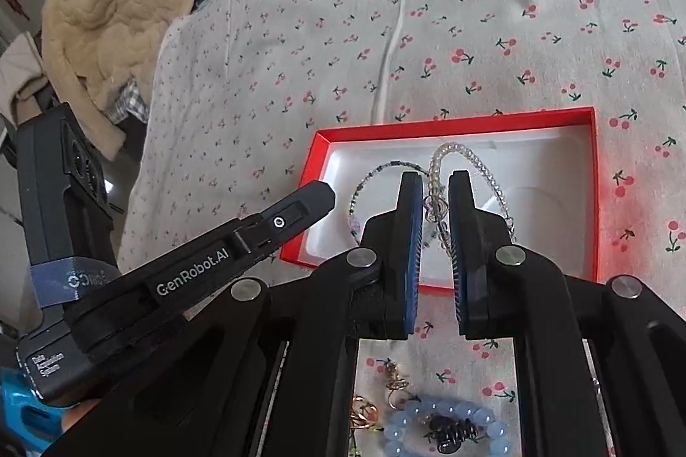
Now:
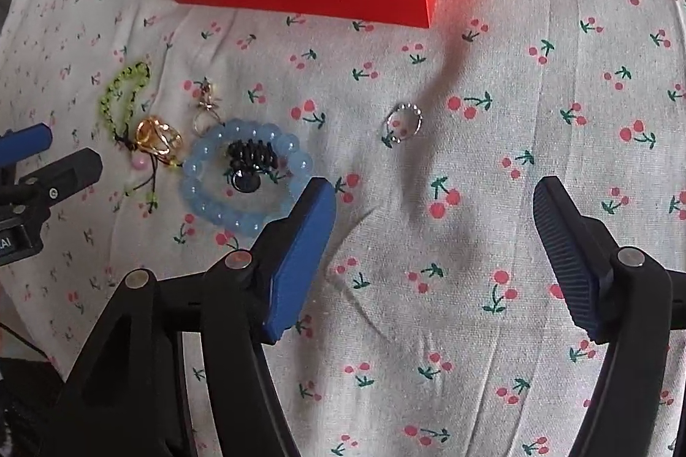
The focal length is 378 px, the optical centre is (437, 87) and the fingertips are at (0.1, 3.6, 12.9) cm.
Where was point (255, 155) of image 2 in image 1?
[456, 428]
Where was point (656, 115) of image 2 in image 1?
out of view
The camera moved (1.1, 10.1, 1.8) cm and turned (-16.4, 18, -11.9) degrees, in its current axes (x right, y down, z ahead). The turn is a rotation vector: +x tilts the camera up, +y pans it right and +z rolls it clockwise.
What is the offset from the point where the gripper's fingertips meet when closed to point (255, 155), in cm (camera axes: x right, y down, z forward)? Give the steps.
Same point in image 1: (456, 428)
Lens distortion: too large to triangulate
Depth by eye ≈ 15.9 cm
Right of the camera ≈ -8.5 cm
Down from the camera ≈ 3.1 cm
From the fingertips = (right, down, depth) - fingertips = (-8.5, 3.1, 15.9) - (0.1, 3.6, 12.9) = (-8.6, -0.5, 3.0) cm
Between the fingers? no
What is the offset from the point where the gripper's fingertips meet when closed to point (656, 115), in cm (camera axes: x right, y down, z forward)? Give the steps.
Same point in image 1: out of view, so can't triangulate
Depth by eye ≈ 15.6 cm
Right of the camera ≈ 10.3 cm
Down from the camera ≈ 1.3 cm
From the fingertips = (right, down, depth) - fingertips = (10.3, 1.3, 15.6) - (0.1, 3.6, 12.9) = (10.2, -2.3, 2.7) cm
Between the fingers? no
